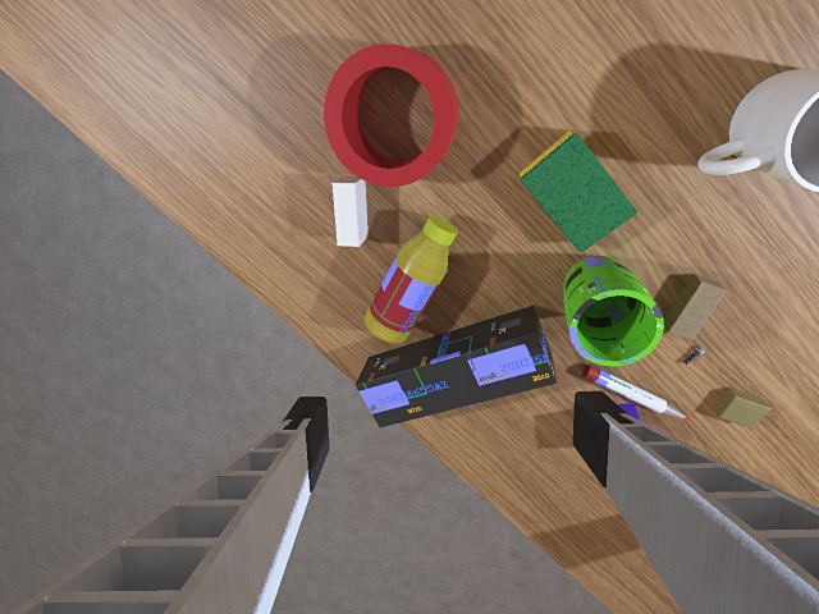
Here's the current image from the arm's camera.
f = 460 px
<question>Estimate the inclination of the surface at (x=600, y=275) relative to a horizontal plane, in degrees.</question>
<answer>about 88°</answer>
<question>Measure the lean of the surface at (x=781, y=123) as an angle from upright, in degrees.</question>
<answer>about 0°</answer>
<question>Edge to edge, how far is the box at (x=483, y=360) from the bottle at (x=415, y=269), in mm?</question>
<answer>about 19 mm</answer>
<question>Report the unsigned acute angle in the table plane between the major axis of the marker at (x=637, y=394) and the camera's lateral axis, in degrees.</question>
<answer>about 23°</answer>
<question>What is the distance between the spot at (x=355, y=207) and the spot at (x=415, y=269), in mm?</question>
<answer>about 79 mm</answer>
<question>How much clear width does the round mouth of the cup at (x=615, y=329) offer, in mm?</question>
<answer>about 59 mm</answer>
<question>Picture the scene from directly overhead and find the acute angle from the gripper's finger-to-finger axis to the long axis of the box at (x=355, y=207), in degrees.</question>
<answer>about 89°</answer>
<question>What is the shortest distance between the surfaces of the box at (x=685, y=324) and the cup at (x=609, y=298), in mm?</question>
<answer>about 44 mm</answer>
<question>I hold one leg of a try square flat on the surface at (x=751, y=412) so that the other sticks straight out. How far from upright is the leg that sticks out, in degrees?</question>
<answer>about 0°</answer>
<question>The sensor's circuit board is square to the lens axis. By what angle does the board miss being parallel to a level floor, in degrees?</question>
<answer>about 28°</answer>
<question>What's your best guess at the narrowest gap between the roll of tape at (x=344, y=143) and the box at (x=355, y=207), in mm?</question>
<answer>about 11 mm</answer>
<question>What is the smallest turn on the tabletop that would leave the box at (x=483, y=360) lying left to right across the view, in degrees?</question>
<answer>about 25°</answer>
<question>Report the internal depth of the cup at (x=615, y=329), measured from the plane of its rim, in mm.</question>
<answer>about 84 mm</answer>
